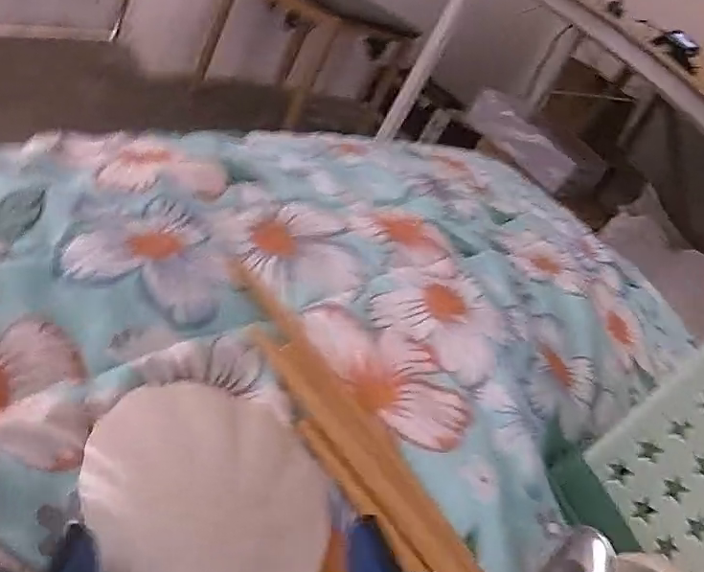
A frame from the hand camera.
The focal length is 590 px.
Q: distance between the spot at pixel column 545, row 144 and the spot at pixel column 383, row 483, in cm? 126.0 cm or so.
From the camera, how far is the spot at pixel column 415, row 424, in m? 0.196 m or so.
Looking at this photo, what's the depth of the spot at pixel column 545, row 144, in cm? Roughly 128.3 cm from the viewpoint.
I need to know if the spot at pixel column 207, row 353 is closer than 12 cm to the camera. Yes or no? No.
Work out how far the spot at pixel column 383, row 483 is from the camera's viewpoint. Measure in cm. Estimated at 16.9 cm.
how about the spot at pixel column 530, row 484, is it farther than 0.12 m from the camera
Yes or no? Yes.
